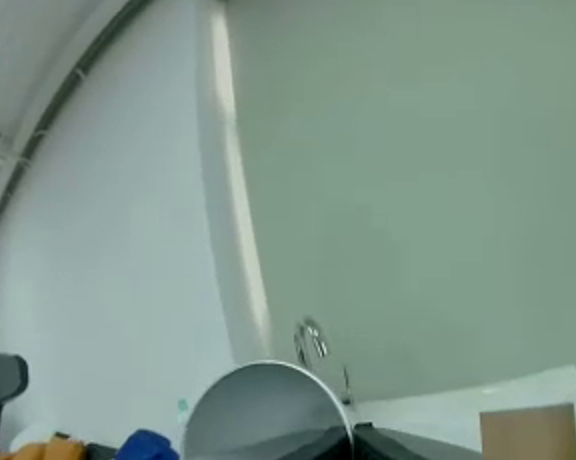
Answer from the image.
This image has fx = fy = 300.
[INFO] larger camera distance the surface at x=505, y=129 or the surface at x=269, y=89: the surface at x=269, y=89
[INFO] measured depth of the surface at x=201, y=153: 96.3 cm
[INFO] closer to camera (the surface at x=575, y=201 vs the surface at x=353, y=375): the surface at x=575, y=201
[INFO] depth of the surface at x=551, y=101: 58.5 cm
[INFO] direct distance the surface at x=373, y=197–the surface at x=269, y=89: 57.9 cm
